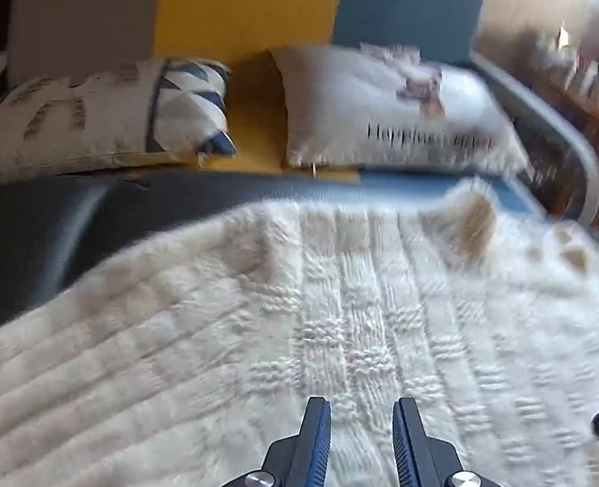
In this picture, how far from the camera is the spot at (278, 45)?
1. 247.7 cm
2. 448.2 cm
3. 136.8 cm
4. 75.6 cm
4. 75.6 cm
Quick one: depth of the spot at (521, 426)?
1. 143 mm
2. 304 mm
1. 143 mm
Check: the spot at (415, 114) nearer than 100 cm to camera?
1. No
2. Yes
2. Yes
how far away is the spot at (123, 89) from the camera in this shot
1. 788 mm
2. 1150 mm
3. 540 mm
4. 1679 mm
3. 540 mm
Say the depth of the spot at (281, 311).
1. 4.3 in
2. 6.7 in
2. 6.7 in
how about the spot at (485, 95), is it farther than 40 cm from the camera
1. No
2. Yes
2. Yes
